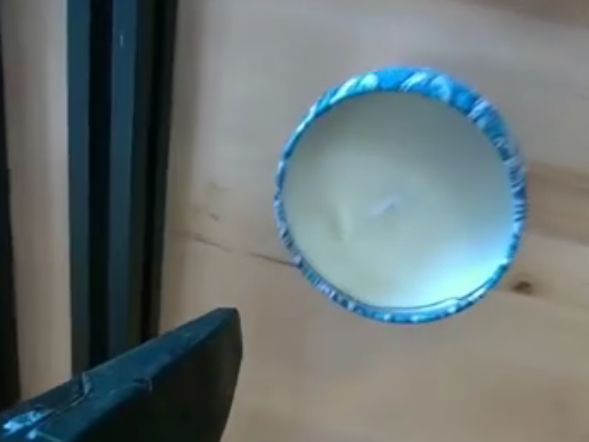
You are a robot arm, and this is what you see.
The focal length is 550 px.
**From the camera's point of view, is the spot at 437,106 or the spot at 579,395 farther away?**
The spot at 579,395

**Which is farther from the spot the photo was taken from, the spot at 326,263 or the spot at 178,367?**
The spot at 326,263

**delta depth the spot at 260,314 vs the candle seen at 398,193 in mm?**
58 millimetres

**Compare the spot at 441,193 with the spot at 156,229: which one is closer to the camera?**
The spot at 441,193

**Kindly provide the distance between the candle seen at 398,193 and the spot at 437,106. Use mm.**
22 millimetres

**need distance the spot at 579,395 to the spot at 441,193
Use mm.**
93 millimetres

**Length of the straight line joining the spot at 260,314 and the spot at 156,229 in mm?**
43 millimetres

